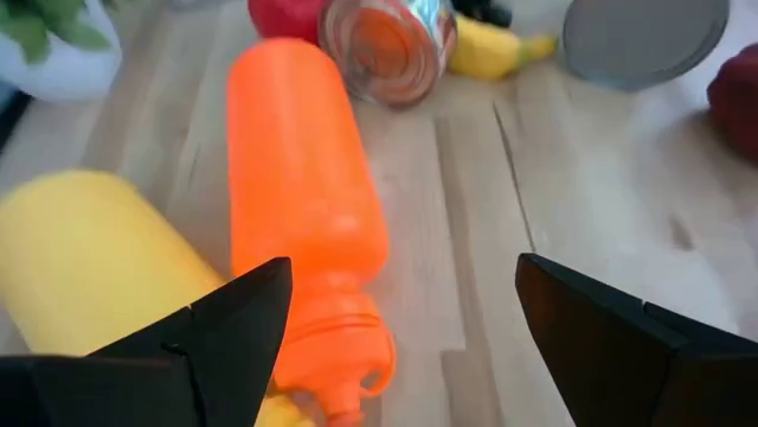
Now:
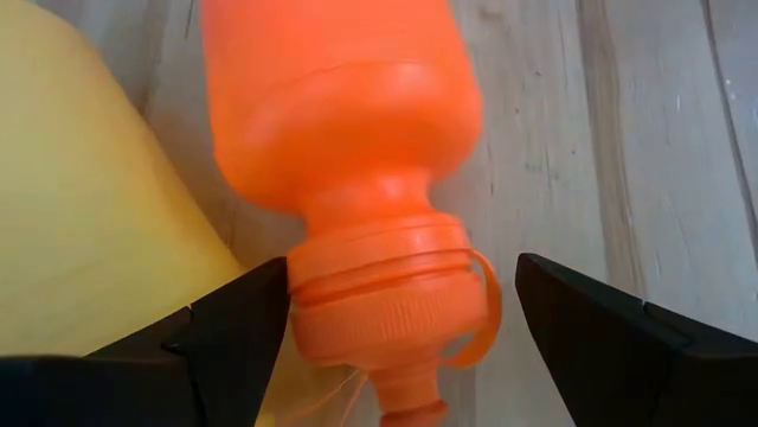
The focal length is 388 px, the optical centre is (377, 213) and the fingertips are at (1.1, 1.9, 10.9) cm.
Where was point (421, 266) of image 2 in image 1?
[348, 322]
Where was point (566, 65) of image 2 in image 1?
[436, 208]
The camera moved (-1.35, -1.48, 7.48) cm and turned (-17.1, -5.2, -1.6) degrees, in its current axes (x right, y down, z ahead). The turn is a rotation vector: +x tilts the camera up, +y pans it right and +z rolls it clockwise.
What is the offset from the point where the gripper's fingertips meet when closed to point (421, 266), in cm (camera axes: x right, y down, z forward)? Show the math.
Match in image 1: (348, 322)
Lens distortion: small
Corrected for the turn = (348, 322) rotated by (17.1, 5.2, 1.6) degrees = (383, 203)
Parallax in y = 203 − 266 = -63 px
Pixels from centre = 203 − 213 = -10 px
Depth = (focal length × move down − pixels from centre × move ahead) ÷ parallax = (388 × (-1.48) − (-10) × 7.48) ÷ (-63) = (-574.24 − (-74.8)) ÷ (-63) = -499.44 ÷ (-63) = 7.9 cm
Right of the camera = (x − centre x) × depth ÷ focal length = (421 − 377) × 7.9 ÷ 388 = 0.9 cm
Down from the camera = (y − centre y) × depth ÷ focal length = (266 − 213) × 7.9 ÷ 388 = 1.1 cm
Offset = (right, down, depth) − fingertips = (0.9, 1.1, 7.9) − (1.1, 1.9, 10.9) = (-0.2, -0.8, -3.0) cm
Between the fingers? maybe
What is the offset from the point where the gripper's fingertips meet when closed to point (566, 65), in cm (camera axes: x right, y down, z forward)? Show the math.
Match in image 1: (436, 208)
Lens distortion: small
Corrected for the turn = (436, 208) rotated by (17.1, 5.2, 1.6) degrees = (479, 89)
Parallax in x = 479 − 566 = -87 px
Pixels from centre = 479 − 377 = 102 px
Depth = (focal length × move right − pixels from centre × move ahead) ÷ parallax = (388 × (-1.35) − 102 × 7.48) ÷ (-87) = (-523.8 − 762.96) ÷ (-87) = -1286.76 ÷ (-87) = 14.8 cm
Right of the camera = (x − centre x) × depth ÷ focal length = (566 − 377) × 14.8 ÷ 388 = 7.2 cm
Down from the camera = (y − centre y) × depth ÷ focal length = (65 − 213) × 14.8 ÷ 388 = -5.6 cm
Offset = (right, down, depth) − fingertips = (7.2, -5.6, 14.8) − (1.1, 1.9, 10.9) = (6.1, -7.5, 3.9) cm
Between the fingers? no
